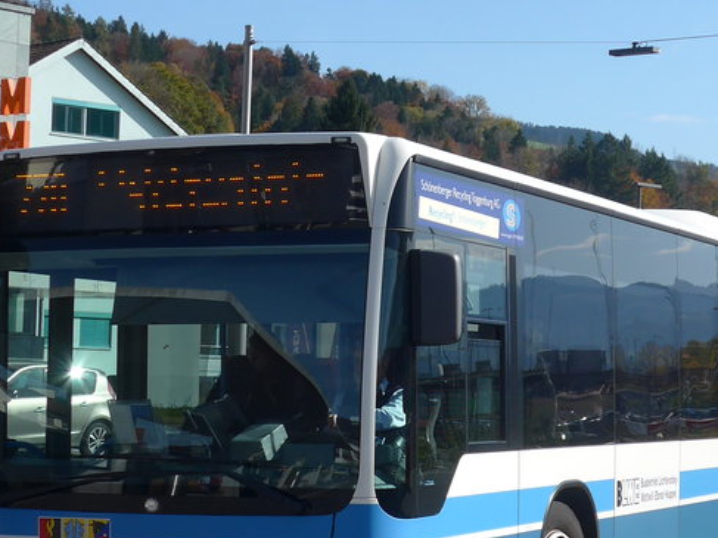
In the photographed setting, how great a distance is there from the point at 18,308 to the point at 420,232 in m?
2.21

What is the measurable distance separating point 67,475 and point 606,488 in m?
3.79

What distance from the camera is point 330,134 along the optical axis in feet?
30.1

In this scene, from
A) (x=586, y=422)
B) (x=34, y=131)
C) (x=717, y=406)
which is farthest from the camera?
(x=34, y=131)

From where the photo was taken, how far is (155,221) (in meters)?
9.47

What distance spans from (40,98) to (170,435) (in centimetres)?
4363

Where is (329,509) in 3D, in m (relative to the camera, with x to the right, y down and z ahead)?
(-0.14, 1.18, 8.73)

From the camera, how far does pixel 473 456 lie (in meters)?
9.54

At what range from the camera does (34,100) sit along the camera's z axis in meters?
51.4

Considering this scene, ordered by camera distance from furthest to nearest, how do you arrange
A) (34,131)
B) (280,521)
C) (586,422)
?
1. (34,131)
2. (586,422)
3. (280,521)

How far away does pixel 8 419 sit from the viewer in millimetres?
9474

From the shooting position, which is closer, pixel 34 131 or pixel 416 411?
pixel 416 411

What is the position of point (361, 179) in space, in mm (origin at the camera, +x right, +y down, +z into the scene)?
(16, -456, 9103)

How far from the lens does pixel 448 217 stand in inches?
376

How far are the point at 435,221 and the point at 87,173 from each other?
1.91 m

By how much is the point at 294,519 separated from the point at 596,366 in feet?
10.6

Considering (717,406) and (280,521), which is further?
(717,406)

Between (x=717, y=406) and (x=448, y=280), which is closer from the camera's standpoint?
(x=448, y=280)

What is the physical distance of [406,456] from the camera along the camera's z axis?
8.87 meters

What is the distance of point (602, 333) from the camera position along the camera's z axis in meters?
11.5

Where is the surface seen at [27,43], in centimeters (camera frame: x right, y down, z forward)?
(-839, -570, 4584)

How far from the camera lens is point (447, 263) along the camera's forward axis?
888 cm

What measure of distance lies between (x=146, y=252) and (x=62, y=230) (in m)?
0.55
